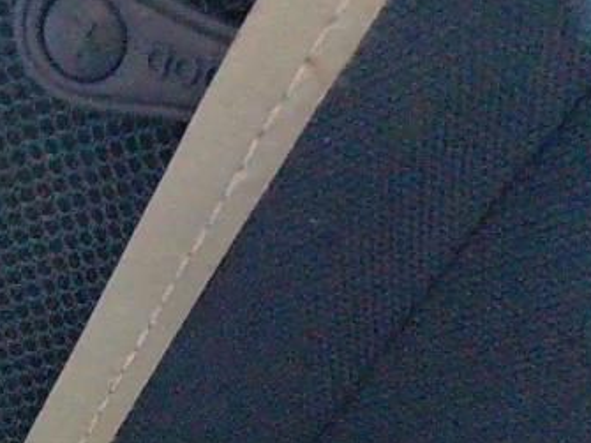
distance from camera to the spot at <295, 345>? Use cm.
~7.4 centimeters.
distance from camera to the spot at <30, 99>? Use cm.
~7.8 centimeters.
distance from camera to the spot at <367, 307>? Use cm.
~7.3 centimeters.
distance from camera to the spot at <120, 240>? Use cm.
~8.2 centimeters.
distance from camera to the spot at <115, 221>? Use cm.
~8.1 centimeters.
distance from camera to the spot at <186, 422>? Use cm.
~7.8 centimeters.
What's the distance to the spot at <320, 408> from the camera position? Use cm.
~7.6 centimeters.
Work out how far the spot at <320, 408> is from the spot at <186, 422>. Use cm.
~1.6 centimeters.
